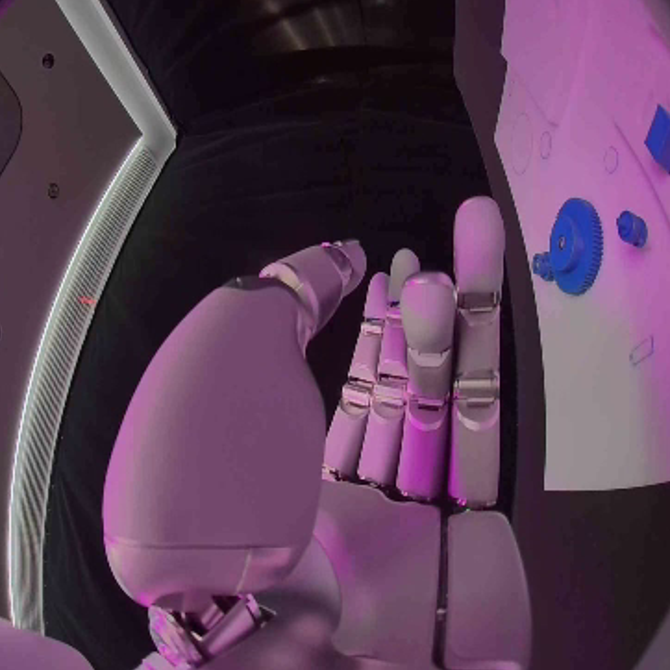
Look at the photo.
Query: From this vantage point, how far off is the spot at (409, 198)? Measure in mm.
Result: 783 mm or so.
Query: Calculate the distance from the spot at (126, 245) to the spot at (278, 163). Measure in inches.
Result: That's roughly 38.8 in.
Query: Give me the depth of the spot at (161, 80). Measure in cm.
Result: Depth: 108.7 cm.
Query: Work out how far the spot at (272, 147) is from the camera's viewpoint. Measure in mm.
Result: It's about 1033 mm away.
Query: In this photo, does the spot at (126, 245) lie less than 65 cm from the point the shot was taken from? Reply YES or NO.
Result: NO.
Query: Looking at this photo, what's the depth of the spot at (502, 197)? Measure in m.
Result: It's roughly 0.319 m from the lens.
